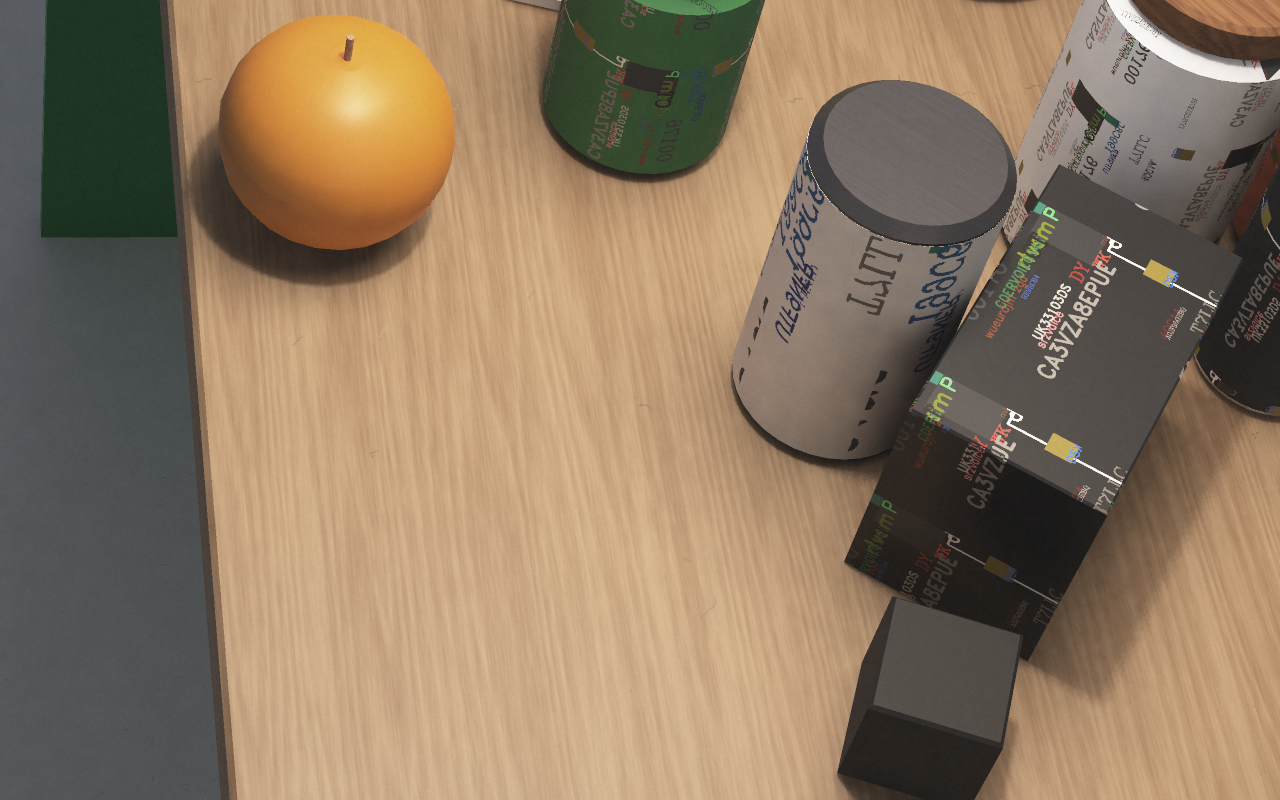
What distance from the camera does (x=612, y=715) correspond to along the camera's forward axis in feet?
2.97

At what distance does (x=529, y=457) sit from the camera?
0.96 meters

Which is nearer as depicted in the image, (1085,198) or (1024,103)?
(1085,198)

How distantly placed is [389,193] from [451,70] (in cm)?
11.2

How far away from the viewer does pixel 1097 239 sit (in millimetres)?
941

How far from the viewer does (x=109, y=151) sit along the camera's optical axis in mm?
2015

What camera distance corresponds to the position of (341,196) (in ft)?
3.10

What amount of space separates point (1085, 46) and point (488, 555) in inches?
10.13

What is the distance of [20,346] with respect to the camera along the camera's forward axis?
6.629 ft

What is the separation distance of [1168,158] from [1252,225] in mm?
40

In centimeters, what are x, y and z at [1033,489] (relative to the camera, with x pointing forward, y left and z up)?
(88.5, -11.8, -2.7)

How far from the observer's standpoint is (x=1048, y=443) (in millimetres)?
888

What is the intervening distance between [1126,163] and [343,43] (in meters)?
0.26

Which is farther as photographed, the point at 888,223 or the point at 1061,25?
the point at 1061,25

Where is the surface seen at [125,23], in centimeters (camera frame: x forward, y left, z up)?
(191.6, 33.4, 24.5)

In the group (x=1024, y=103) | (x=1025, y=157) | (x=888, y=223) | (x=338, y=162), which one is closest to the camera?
(x=888, y=223)

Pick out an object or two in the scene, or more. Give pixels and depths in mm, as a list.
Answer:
- block (931, 703): 878 mm

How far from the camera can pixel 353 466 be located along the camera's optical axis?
94.2 centimetres
